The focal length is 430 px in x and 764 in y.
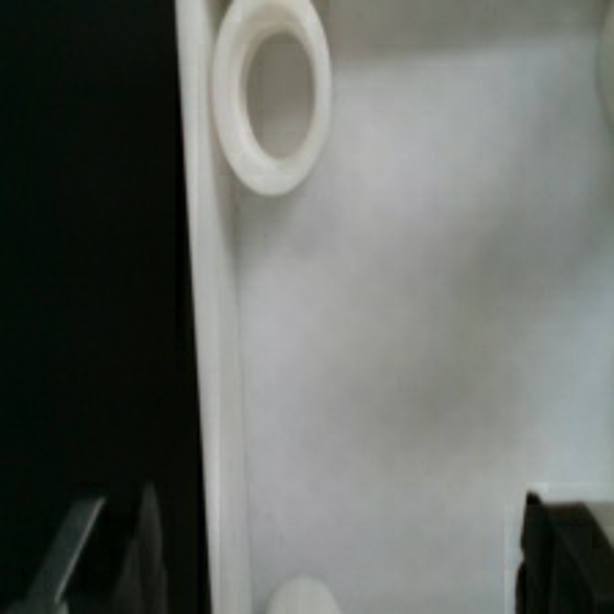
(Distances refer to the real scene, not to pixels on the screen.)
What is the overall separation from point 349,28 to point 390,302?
0.175ft

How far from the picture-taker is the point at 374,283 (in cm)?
15.0

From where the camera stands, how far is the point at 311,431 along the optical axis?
0.521 ft

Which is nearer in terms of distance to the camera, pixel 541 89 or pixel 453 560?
pixel 541 89

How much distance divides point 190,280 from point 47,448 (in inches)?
2.83

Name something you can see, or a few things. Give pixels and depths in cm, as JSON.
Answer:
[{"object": "round socket", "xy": [275, 97], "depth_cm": 14.6}]

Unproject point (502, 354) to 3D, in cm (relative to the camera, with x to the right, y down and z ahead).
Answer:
(6.6, 1.0, 14.9)

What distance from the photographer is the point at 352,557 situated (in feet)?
0.535

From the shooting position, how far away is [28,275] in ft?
0.540

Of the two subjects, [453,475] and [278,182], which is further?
[453,475]

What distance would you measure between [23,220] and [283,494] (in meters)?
0.113

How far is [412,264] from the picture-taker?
0.148m

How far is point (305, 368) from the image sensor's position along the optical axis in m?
0.156

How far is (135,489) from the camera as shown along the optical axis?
0.552ft

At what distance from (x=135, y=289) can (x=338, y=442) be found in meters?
0.081

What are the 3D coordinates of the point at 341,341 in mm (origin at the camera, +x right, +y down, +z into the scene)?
(11, 8, 154)

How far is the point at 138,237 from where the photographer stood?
158 mm

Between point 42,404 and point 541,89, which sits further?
point 42,404
